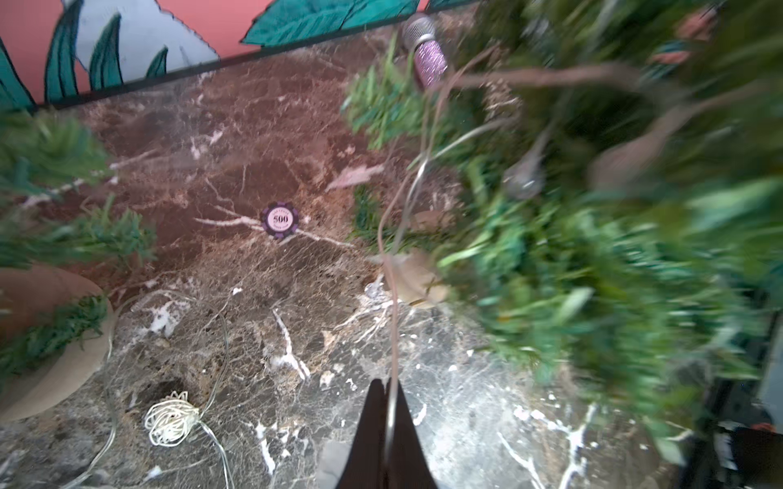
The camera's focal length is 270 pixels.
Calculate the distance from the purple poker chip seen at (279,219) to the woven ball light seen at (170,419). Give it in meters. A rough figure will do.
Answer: 0.19 m
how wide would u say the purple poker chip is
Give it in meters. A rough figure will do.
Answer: 0.04 m
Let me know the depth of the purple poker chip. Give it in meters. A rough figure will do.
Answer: 0.31 m
